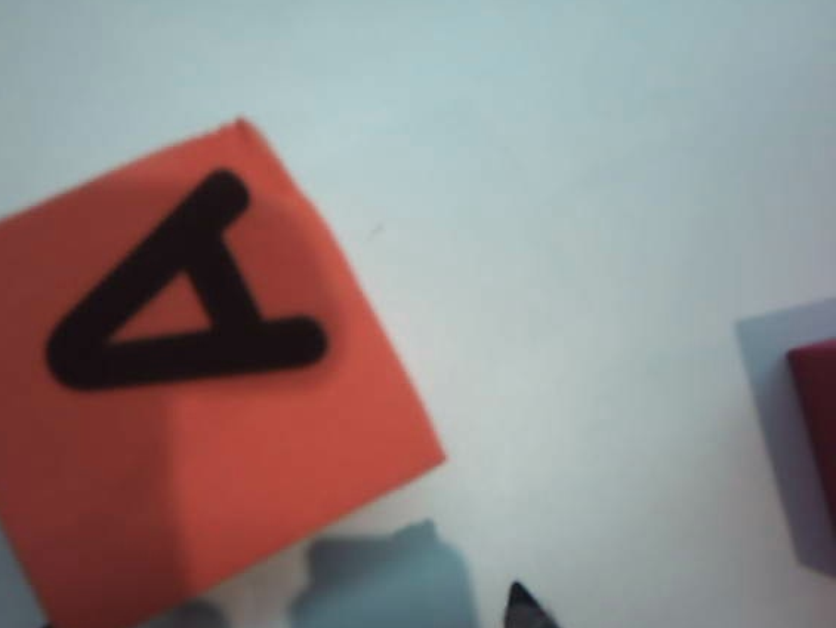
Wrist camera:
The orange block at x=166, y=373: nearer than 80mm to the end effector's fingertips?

Yes

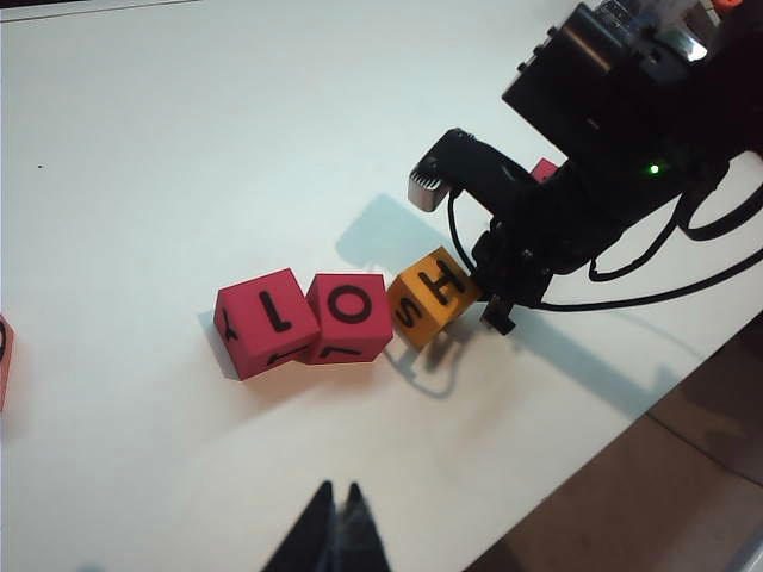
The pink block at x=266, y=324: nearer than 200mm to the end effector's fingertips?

No

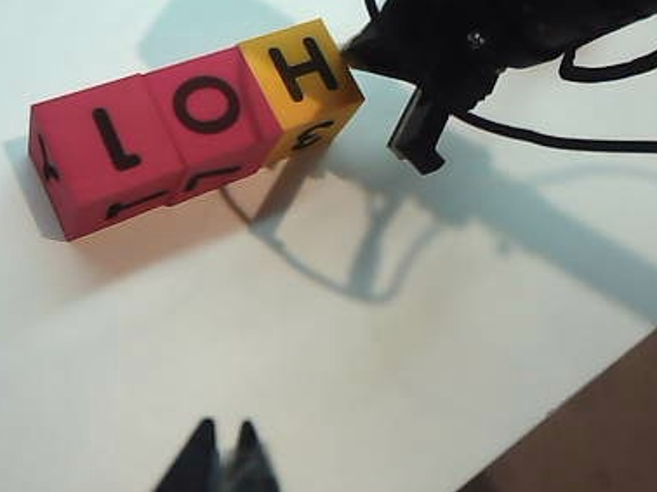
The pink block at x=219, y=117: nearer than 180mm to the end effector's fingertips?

No

